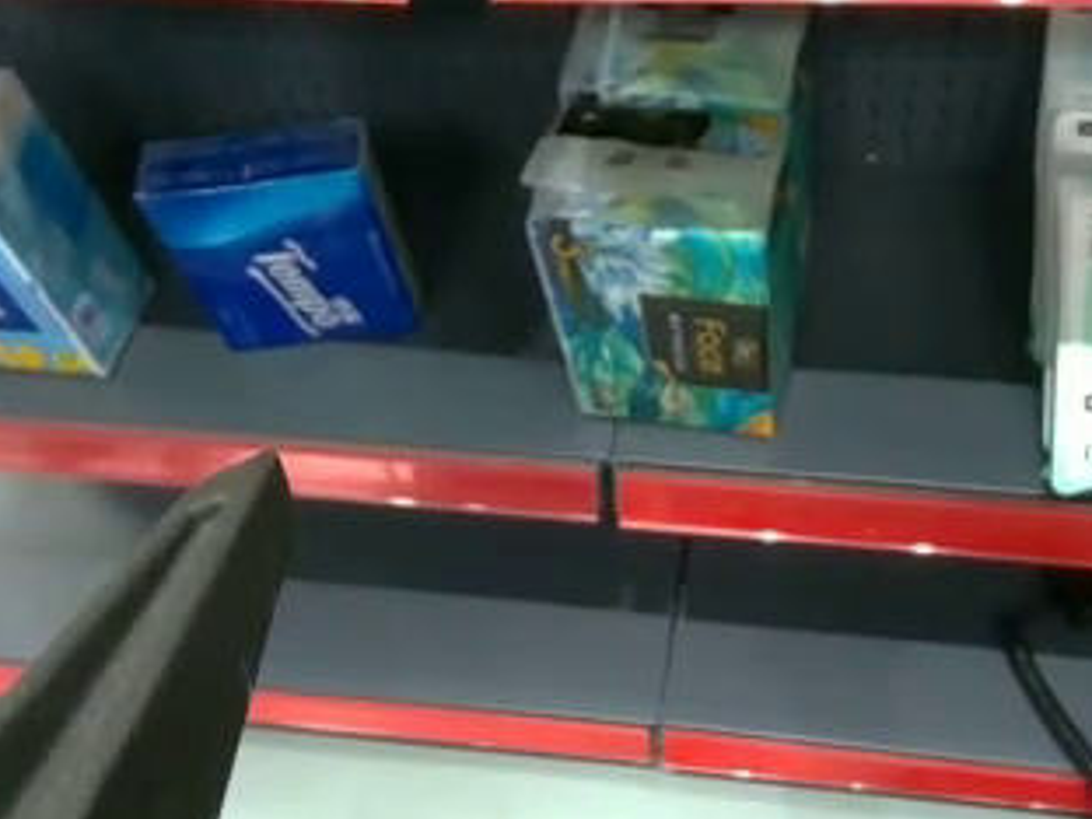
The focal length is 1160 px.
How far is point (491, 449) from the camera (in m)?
0.769
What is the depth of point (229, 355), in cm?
83.5
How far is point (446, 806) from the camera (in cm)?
119.1
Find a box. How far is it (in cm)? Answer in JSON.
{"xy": [264, 204], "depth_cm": 71.5}
